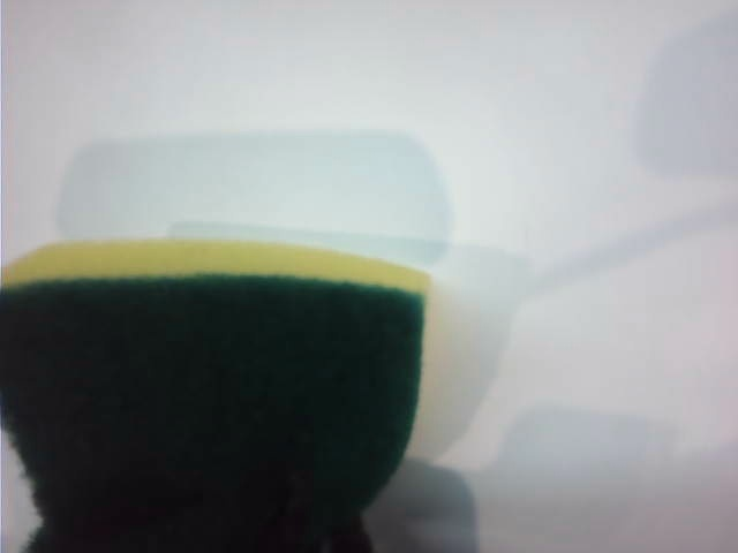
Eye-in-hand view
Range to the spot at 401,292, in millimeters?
89 millimeters.

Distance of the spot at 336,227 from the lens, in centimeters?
9.8 centimeters.

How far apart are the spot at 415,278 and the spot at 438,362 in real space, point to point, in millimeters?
16 millimeters.

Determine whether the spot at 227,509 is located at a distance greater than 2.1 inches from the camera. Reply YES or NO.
YES.

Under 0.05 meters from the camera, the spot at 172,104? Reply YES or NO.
NO.

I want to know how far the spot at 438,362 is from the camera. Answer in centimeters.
9.3 centimeters.

